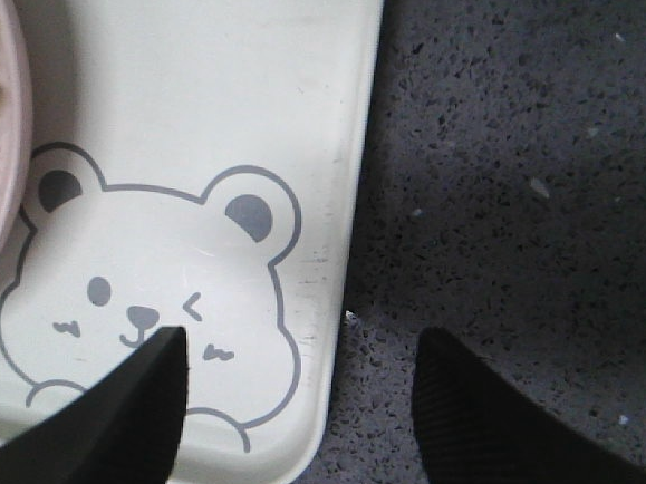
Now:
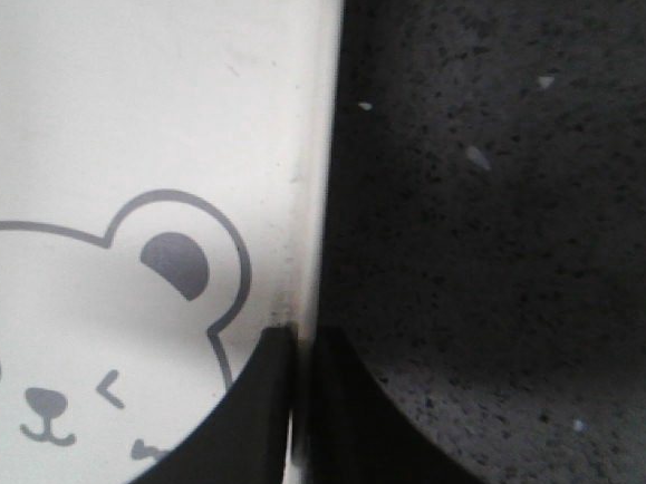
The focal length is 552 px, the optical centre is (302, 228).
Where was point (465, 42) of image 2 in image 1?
[531, 100]
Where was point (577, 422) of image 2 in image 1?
[622, 417]
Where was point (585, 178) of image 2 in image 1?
[625, 207]
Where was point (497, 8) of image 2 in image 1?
[555, 76]
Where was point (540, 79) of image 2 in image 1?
[588, 129]
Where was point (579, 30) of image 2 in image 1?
[618, 94]
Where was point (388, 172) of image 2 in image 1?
[466, 198]
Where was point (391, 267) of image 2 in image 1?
[465, 276]
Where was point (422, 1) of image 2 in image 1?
[497, 69]
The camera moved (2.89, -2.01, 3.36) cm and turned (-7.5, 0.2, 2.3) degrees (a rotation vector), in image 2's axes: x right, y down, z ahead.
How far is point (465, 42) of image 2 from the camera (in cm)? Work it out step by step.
Same point in image 1: (531, 100)
Lens distortion: small
With the camera's turn undone = (531, 100) rotated by (7.5, -0.2, -2.3) degrees = (531, 12)
Shift in x = 531 − 465 = 66 px
Pixels from centre = 531 − 302 = 229 px
Depth = (focal length × move right − pixels from centre × move ahead) ÷ shift = (552 × 2.89 − 229 × 3.36) ÷ 66 = (1595.28 − 769.44) ÷ 66 = 825.84 ÷ 66 = 12.5 cm
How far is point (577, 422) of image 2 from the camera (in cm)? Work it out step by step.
Same point in image 1: (622, 417)
Lens distortion: small
With the camera's turn undone = (622, 417) rotated by (7.5, -0.2, -2.3) degrees = (614, 327)
Shift in y = 327 − 422 = -95 px
Pixels from centre = 327 − 228 = 99 px
Depth = (focal length × move down − pixels from centre × move ahead) ÷ shift = (552 × (-2.01) − 99 × 3.36) ÷ (-95) = (-1109.52 − 332.64) ÷ (-95) = -1442.16 ÷ (-95) = 15.2 cm
